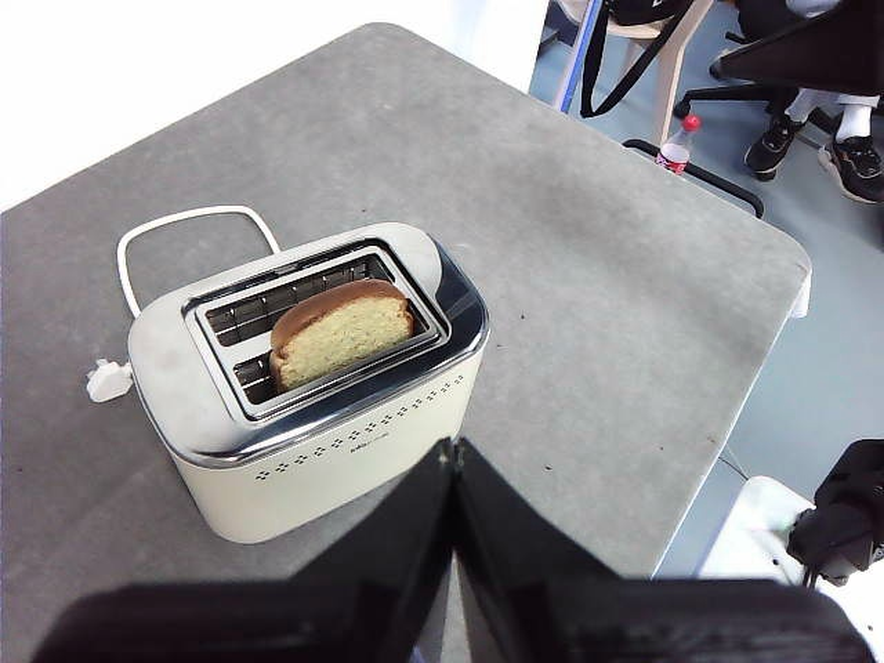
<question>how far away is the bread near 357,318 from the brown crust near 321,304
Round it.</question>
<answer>3 cm</answer>
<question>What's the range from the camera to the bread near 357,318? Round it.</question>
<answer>43 cm</answer>
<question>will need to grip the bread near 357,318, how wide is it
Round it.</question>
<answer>5 cm</answer>
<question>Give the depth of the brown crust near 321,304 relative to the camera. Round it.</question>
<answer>42 cm</answer>
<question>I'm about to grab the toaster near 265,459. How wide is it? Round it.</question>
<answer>25 cm</answer>
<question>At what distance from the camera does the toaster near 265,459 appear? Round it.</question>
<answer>40 cm</answer>
